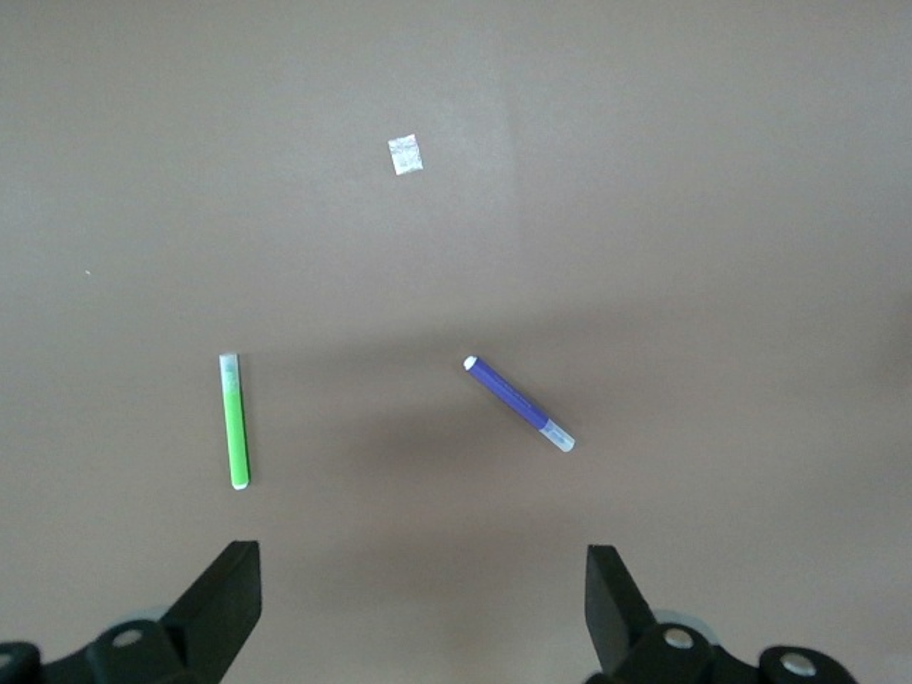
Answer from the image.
> I need to center on the small pale scrap at (403, 148). Shift left or right? Format: JSON
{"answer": "left"}
> Along the viewing direction, how far away is the purple pen at (476, 366) in mm? Format: JSON
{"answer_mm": 511}
> What's the approach distance from the fingertips to the green pen at (238, 466) in mm? Format: JSON
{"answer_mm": 355}
> does the gripper need to shift left to line up with the green pen at (238, 466)
Format: JSON
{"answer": true}
> How far sideways must you move the gripper to be aligned with the purple pen at (476, 366) in mm? Format: JSON Count right as positive.
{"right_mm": 25}
